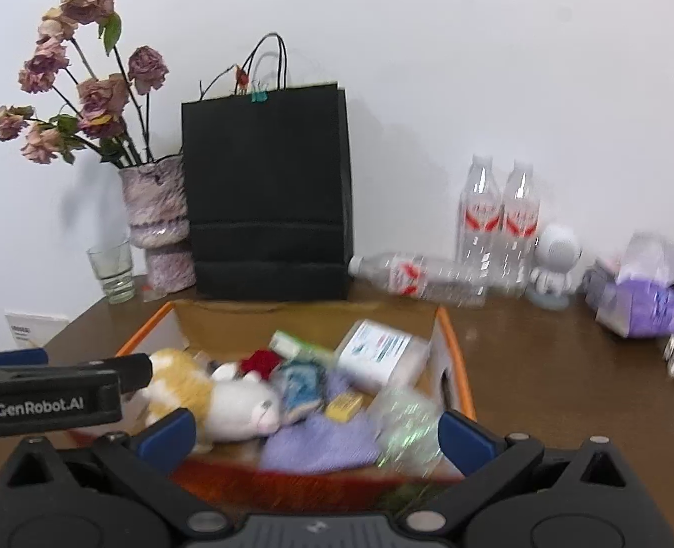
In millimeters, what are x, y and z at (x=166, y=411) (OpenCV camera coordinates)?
(-137, 108, 262)

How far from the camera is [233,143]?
1.726ft

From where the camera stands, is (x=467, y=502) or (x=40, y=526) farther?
(x=467, y=502)

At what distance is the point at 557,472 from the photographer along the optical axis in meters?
0.07

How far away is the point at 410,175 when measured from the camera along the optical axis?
609 millimetres

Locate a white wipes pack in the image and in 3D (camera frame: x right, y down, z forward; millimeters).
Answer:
[382, 351], at (47, 79, 373)

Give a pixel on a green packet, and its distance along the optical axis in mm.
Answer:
(297, 345), 372 mm

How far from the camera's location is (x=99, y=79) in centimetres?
60.4

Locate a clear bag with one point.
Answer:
(405,426)

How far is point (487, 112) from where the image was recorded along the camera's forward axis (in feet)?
1.77

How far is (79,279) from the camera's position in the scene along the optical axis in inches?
32.58

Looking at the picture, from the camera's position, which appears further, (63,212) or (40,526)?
(63,212)

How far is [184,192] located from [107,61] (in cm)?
38.3

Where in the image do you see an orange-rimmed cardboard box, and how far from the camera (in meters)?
(460, 364), 0.311 meters

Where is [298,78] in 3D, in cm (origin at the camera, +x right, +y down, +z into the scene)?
(-6.1, -33.6, 57.4)

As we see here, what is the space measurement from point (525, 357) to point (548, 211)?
0.957 ft

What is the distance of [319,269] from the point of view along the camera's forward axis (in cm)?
57.0

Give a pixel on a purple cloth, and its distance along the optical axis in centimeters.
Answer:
(322,441), 28.4 centimeters

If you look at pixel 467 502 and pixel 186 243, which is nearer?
pixel 467 502

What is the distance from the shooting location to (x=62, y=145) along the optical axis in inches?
18.59

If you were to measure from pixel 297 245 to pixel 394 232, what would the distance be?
188 mm

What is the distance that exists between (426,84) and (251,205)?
345 millimetres
